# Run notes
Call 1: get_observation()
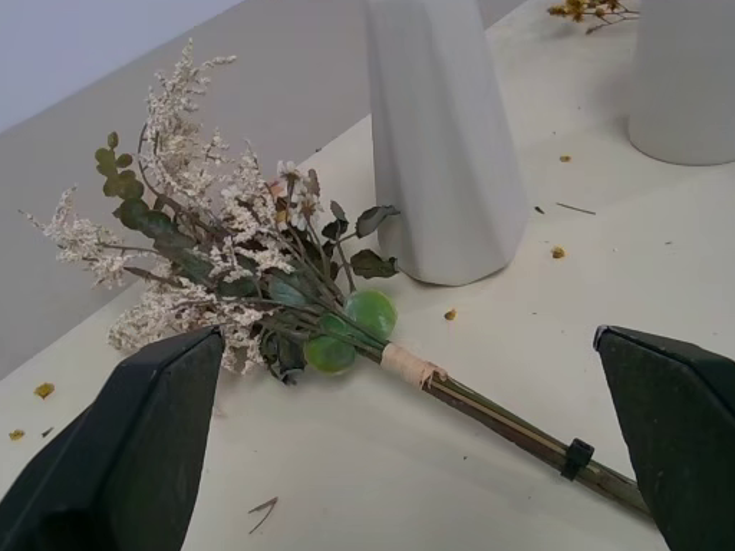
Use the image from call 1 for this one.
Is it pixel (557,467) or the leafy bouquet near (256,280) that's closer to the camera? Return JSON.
{"answer": "pixel (557,467)"}
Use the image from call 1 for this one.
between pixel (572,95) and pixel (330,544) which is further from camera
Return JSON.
{"answer": "pixel (572,95)"}
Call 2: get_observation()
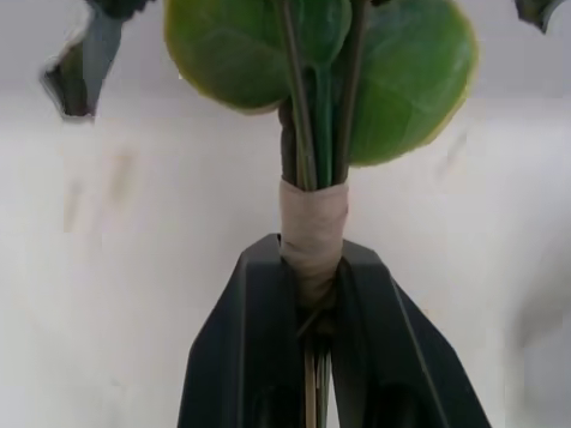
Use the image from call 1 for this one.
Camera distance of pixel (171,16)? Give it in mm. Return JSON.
{"answer_mm": 692}
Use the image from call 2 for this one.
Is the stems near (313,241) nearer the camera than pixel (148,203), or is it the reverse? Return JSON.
{"answer": "stems near (313,241)"}
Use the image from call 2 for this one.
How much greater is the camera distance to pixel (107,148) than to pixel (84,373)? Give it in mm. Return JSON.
{"answer_mm": 38}
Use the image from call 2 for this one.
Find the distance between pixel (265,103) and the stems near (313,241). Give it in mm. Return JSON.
{"answer_mm": 23}
